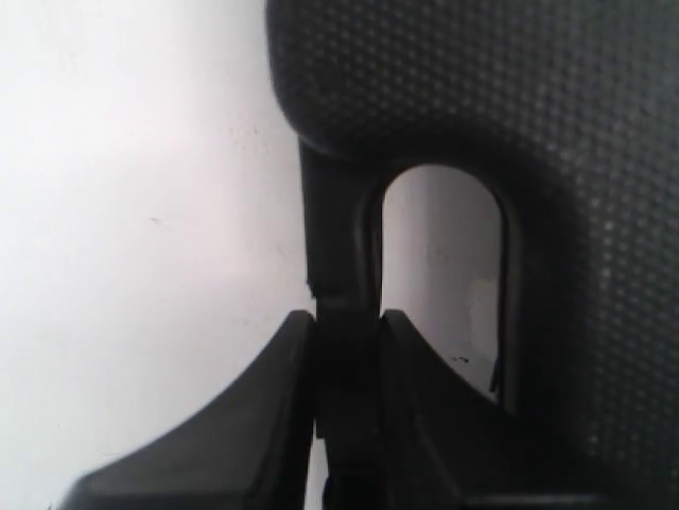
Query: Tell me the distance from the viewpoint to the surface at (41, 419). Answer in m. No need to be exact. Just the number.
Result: 0.21
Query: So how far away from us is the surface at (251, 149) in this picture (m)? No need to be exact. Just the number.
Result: 0.15
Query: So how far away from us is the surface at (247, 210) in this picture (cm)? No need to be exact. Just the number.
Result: 16
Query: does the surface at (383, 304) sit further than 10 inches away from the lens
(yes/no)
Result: no
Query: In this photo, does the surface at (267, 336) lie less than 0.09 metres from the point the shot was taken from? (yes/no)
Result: no
